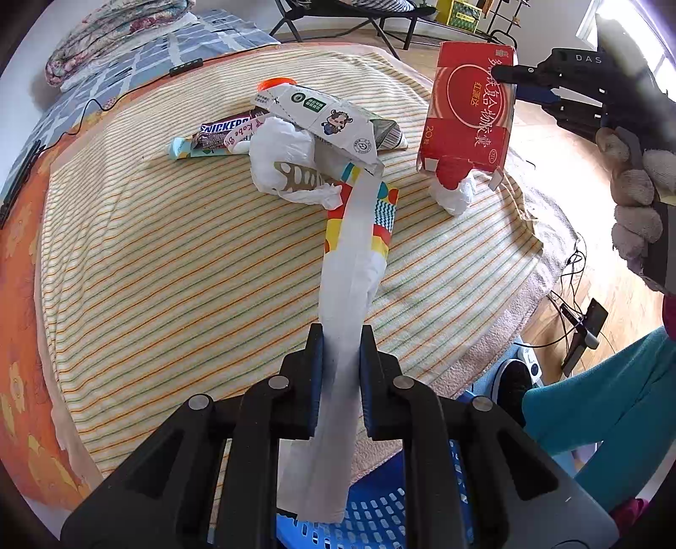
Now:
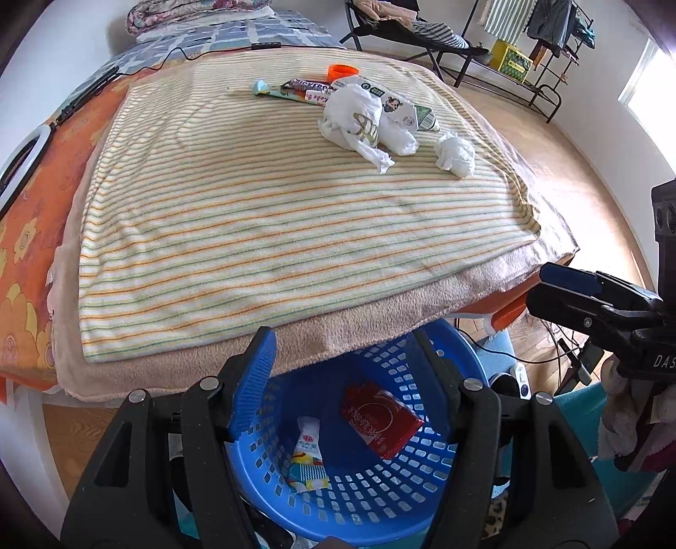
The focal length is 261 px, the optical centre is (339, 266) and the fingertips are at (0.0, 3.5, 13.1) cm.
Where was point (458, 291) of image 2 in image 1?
[461, 374]
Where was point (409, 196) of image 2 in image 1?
[394, 275]
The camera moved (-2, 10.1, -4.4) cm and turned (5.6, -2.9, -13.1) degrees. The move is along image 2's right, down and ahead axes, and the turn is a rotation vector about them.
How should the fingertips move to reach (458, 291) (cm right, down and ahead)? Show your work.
Same point in image 1: (461, 374)
Lens distortion: too large to triangulate
Estimated depth ≈ 20.3 cm
Right of the camera ≈ 10.0 cm
Down from the camera ≈ 2.1 cm
Offset = (right, down, depth) - fingertips = (10.0, 2.1, 20.3) - (0.0, 3.5, 13.1) = (10.0, -1.4, 7.2) cm
Would the fingertips close on that exact spot? no
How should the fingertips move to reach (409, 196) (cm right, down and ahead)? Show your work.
Same point in image 1: (394, 275)
Lens distortion: small
With the camera's turn undone = (394, 275) rotated by (-5.6, 2.9, 13.1) degrees = (402, 315)
Disparity in y = 315 - 196 = 119 px
Pixels from centre = 315 - 266 = 49 px
Depth = (focal length · move down - pixels from centre · move ahead) / disparity = (261 · 10.1 - 49 · (-4.4)) / 119 = (2636.1 - (-215.6)) / 119 = 2851.7 / 119 = 24.0 cm
Right of the camera ≈ 6.8 cm
Down from the camera ≈ -6.8 cm
Offset = (right, down, depth) - fingertips = (6.8, -6.8, 24.0) - (0.0, 3.5, 13.1) = (6.8, -10.3, 10.9) cm
Would the fingertips close on that exact spot? no
